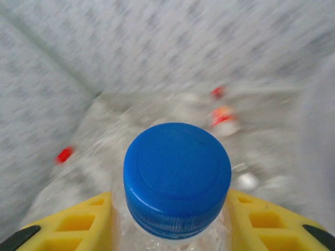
**Question:** From this vantage point, how far off is the point at (143, 65)? [cm]
**Answer:** 67.8cm

**Question:** Taking 16cm as the threshold, is the blue cap at (177, 175) beyond it from the camera?
**Answer:** no

**Question:** distance camera the point at (291, 157)
[cm]
**Answer:** 41.9cm

**Question:** How do the point at (173, 36) and the point at (125, 126) compare, which is closer to the camera?
**Answer:** the point at (173, 36)

**Question:** How far does the camera sit from the point at (162, 142)? [cm]
**Answer:** 7.7cm

